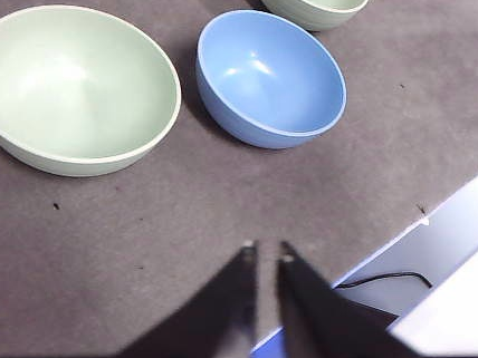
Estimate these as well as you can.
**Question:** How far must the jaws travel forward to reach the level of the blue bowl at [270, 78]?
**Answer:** about 37.5cm

